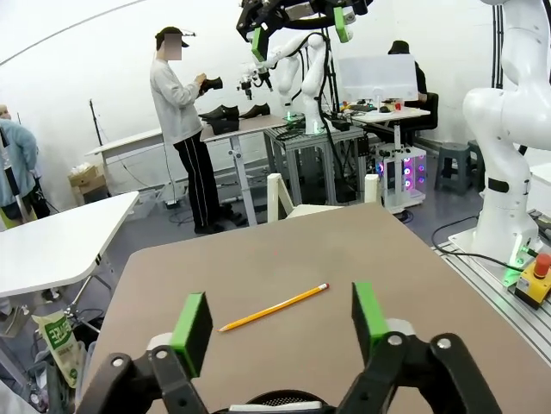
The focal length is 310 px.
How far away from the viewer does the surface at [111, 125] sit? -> 345.2 centimeters
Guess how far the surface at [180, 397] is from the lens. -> 7.9 centimeters
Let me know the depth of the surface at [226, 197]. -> 332.0 centimeters
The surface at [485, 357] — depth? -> 29.6 centimeters
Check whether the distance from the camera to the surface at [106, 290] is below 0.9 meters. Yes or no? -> no
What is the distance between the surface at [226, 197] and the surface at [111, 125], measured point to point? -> 182.0 centimeters
